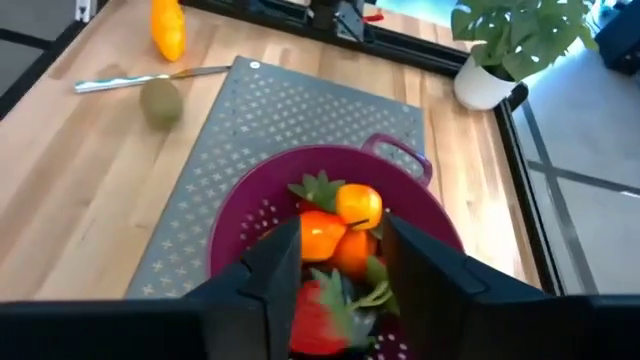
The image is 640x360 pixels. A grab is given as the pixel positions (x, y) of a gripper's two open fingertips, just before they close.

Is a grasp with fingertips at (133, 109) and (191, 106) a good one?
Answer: Yes

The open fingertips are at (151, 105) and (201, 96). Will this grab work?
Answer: No

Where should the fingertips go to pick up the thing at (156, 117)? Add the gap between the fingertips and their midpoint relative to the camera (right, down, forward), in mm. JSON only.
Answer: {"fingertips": [[133, 112], [191, 105]], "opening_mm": 71, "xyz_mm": [-206, -91, 431]}

